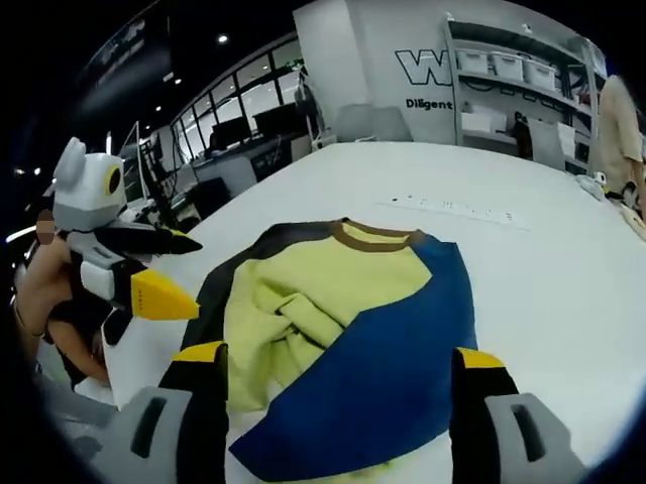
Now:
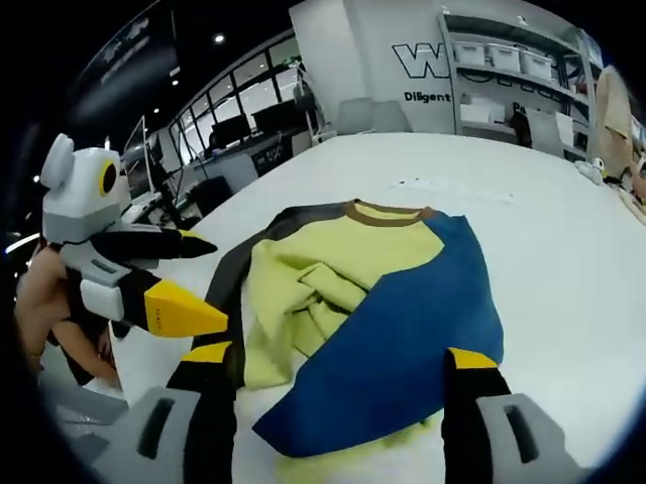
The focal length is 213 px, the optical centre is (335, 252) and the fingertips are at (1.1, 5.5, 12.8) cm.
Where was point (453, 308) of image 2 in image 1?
[436, 344]
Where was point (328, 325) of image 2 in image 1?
[304, 359]
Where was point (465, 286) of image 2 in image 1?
[449, 324]
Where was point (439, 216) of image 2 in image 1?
[429, 241]
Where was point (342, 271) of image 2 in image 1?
[321, 304]
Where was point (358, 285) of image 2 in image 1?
[336, 321]
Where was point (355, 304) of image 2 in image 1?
[332, 339]
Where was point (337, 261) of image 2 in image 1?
[318, 291]
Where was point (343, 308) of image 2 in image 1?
[319, 343]
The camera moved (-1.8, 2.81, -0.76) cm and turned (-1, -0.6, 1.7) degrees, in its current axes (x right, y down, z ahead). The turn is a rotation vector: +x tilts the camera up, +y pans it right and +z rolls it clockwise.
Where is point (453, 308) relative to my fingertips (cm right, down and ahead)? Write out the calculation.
In image 1: (436, 344)
Lens distortion: too large to triangulate
Depth: about 14.7 cm
Right of the camera: about 9.4 cm
Down from the camera: about 4.4 cm
From the fingertips = (right, down, depth) - fingertips = (9.4, 4.4, 14.7) - (1.1, 5.5, 12.8) = (8.3, -1.1, 1.9) cm
Between the fingers? no
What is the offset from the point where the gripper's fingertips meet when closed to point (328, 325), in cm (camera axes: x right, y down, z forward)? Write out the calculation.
In image 1: (304, 359)
Lens distortion: too large to triangulate
Depth: about 18.7 cm
Right of the camera: about -0.6 cm
Down from the camera: about 6.6 cm
From the fingertips = (right, down, depth) - fingertips = (-0.6, 6.6, 18.7) - (1.1, 5.5, 12.8) = (-1.7, 1.1, 5.9) cm
Between the fingers? no
